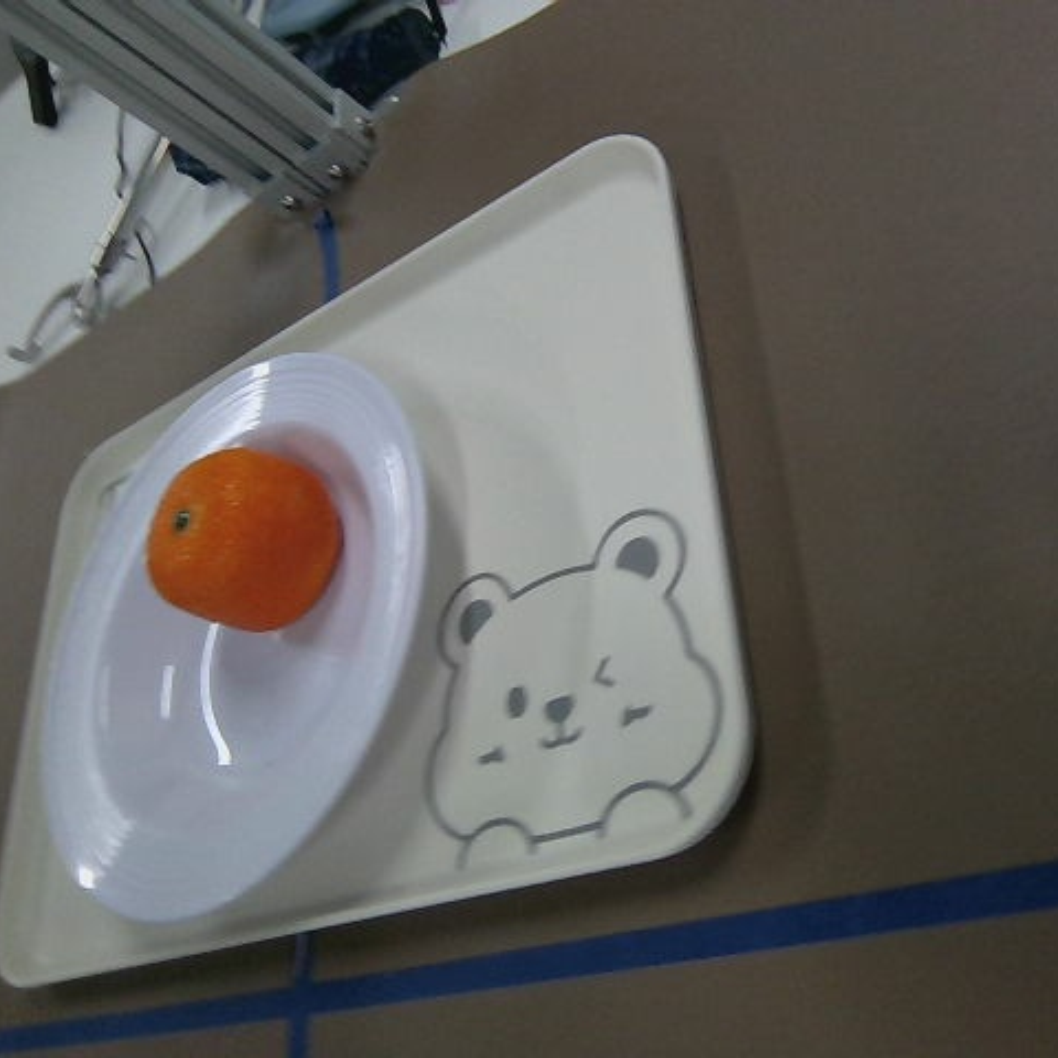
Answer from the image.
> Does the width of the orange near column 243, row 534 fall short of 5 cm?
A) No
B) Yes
A
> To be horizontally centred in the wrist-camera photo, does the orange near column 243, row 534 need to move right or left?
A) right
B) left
A
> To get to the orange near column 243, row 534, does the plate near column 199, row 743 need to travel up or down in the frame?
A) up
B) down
A
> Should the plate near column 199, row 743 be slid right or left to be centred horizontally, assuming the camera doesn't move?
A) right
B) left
A
